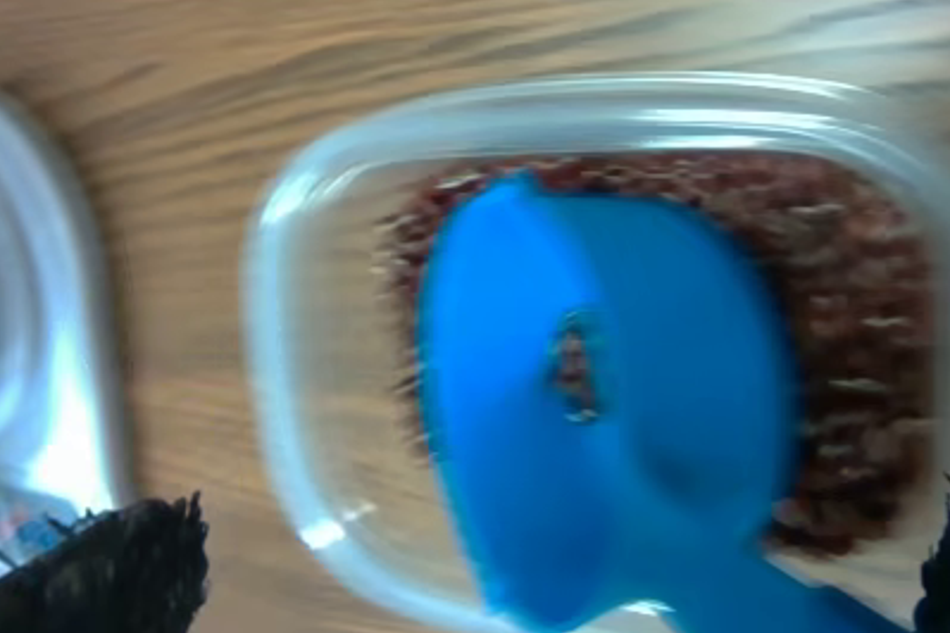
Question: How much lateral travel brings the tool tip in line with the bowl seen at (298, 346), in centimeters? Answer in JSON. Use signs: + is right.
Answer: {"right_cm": -6.7}

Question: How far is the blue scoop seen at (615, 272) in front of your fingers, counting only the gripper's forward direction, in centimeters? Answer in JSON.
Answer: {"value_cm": 7.1}

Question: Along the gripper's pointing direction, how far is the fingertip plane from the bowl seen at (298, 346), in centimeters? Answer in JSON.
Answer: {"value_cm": 8.8}

